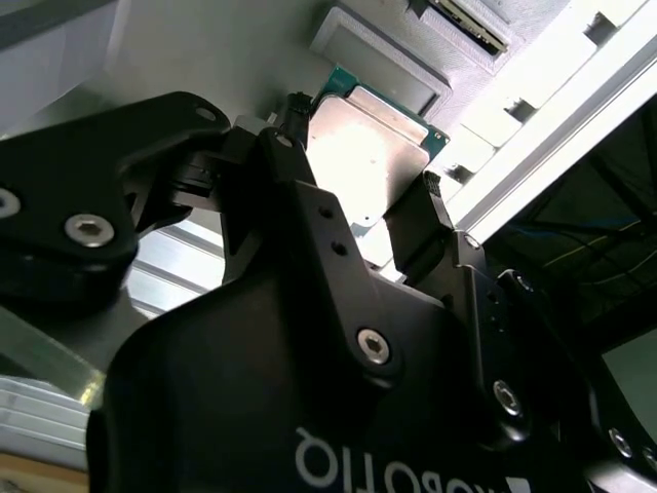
Which is farther out, the point at [68, 301] or the point at [377, 107]? Tell me briefly.
Answer: Farther: the point at [377, 107]
Which of the point at [48, 113] and the cpu @ [375, 154] is at the greater distance from the camera? Tell me briefly.
Answer: The farther one is the point at [48, 113].
How far is the point at [59, 87] from where the picture was taken? Roughly is fine. Tell me briefly.
Answer: I'd say 141 mm.
depth check: the point at [633, 294] vs the point at [122, 141], which is farther
Tell me briefly.
Answer: That's the point at [633, 294].
What's the z-distance of the point at [479, 17] from the camera? Roughly is fine. Tell me briefly.
Answer: It's about 133 mm away.
need distance the cpu @ [375, 154] to the point at [48, 113]
Roughly is fine. Tell me briefly.
Answer: 156 mm or so.
